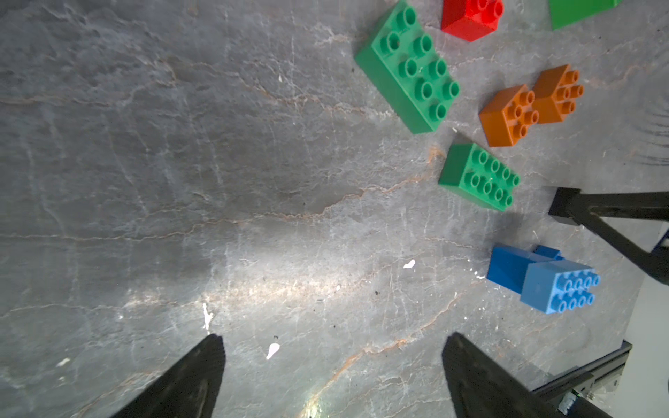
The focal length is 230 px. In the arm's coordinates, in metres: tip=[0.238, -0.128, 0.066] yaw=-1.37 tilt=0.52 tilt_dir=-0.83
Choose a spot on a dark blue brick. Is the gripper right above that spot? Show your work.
Dark blue brick: pixel (504, 264)
Spot straight below the gripper: (291, 278)
Offset right in the picture: about 0.200 m
Offset up in the picture: about -0.023 m, after correcting for the viewing angle (in raw pixels, the point is above the landing spot)
Picture right, in the arm's axes = (cos(yaw), sin(yaw)) = (cos(-1.37), sin(-1.37)) = (0.199, -0.980)
Picture up, in the arm's axes = (-sin(yaw), cos(yaw)) = (0.980, 0.199)
Move = offset right * picture right + offset up * picture up = 0.200 * (0.199, -0.980) + (-0.023) * (0.980, 0.199) = (0.017, -0.201) m
New position = tip + move = (0.238, -0.128) + (0.017, -0.201) = (0.255, -0.329) m
Length of the move = sqrt(0.017^2 + (-0.201)^2) = 0.202 m
Lined up (within 0.02 m)? 0.202 >= 0.02, so no
